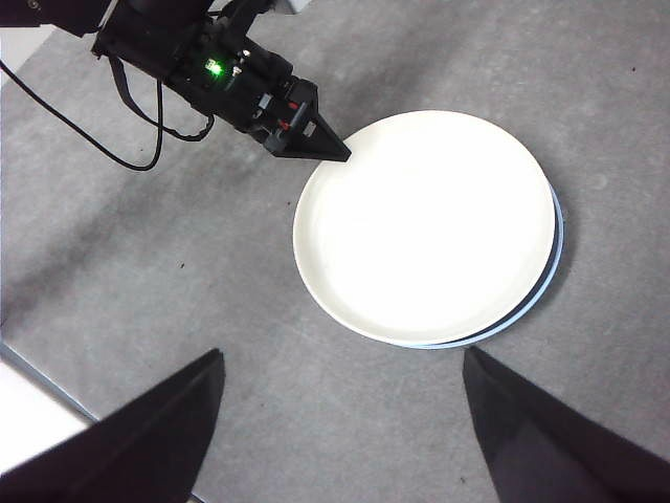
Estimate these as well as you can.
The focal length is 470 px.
forward reach from the fingertips to the white plate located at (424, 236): 275 millimetres
the white plate lateral position vs fingertips: 69 millimetres to the right
